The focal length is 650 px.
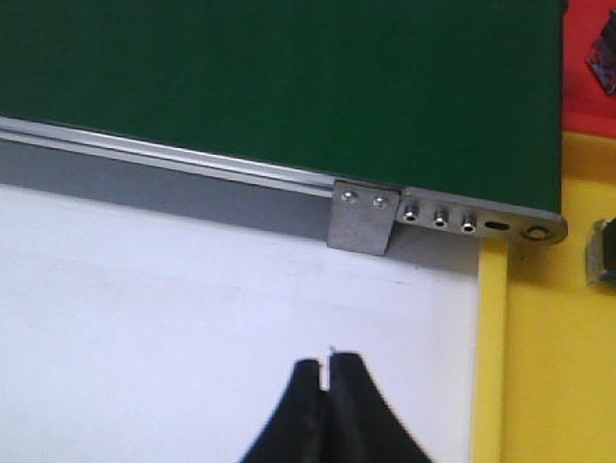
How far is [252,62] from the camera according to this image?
347 millimetres

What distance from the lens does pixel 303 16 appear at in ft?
1.191

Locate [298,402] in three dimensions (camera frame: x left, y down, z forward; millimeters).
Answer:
(1, 25, 95)

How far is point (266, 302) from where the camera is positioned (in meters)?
0.359

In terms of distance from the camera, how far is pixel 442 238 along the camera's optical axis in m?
0.382

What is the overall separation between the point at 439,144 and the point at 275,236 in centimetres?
10.9

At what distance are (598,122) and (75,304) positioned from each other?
0.313 meters

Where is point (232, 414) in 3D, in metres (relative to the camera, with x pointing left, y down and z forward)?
(0.038, 0.091, 0.331)

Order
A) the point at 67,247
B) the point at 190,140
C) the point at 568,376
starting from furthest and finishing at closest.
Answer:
the point at 67,247
the point at 568,376
the point at 190,140

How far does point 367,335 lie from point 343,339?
0.52 inches

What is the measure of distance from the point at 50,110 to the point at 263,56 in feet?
0.362

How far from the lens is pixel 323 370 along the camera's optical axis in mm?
299

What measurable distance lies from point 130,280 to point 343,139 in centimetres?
14.1

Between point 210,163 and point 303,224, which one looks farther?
point 303,224

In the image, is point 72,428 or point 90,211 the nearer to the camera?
point 72,428

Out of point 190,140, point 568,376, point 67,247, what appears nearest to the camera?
point 190,140

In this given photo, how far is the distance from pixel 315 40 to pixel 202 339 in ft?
0.562

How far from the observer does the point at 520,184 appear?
0.318 m

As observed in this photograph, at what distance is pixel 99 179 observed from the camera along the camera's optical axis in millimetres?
392

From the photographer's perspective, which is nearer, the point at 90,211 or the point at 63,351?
the point at 63,351

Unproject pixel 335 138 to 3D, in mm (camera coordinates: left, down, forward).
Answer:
(-14, -47, 327)

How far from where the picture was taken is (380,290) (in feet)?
1.199

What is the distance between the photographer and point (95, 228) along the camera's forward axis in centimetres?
37.7
